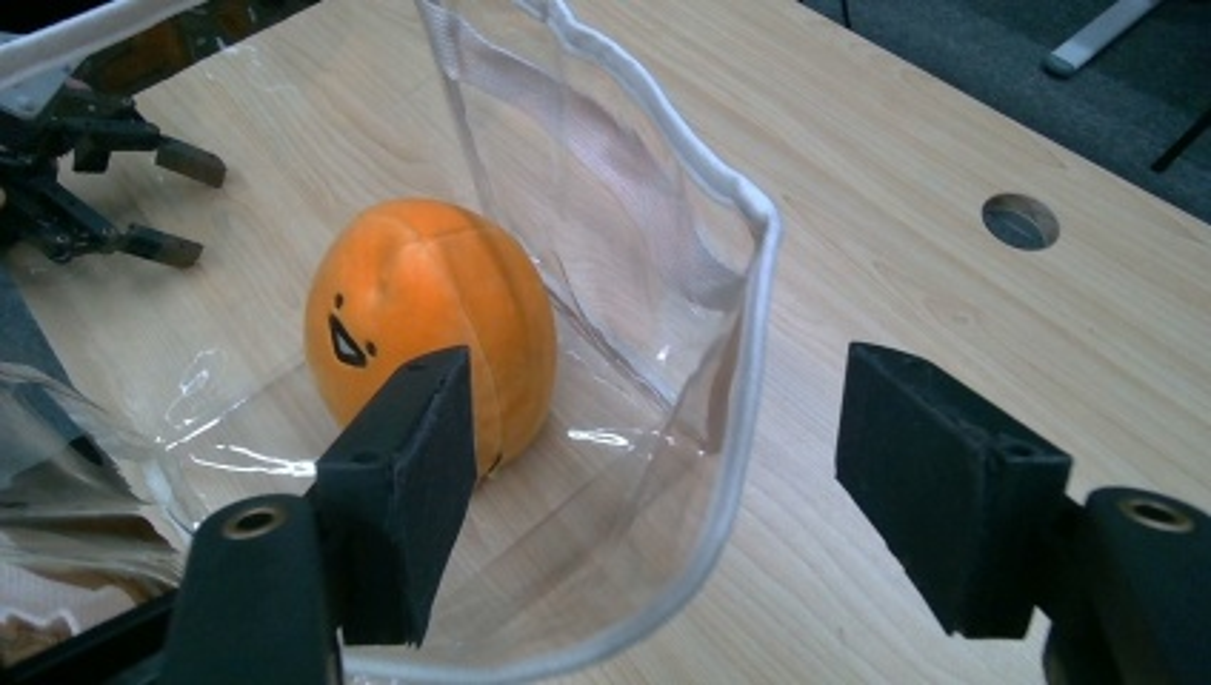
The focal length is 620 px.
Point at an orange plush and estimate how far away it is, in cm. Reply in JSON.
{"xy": [426, 283], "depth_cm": 23.8}
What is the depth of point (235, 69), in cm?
50.1
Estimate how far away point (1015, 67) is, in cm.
141.6
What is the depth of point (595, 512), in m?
0.325
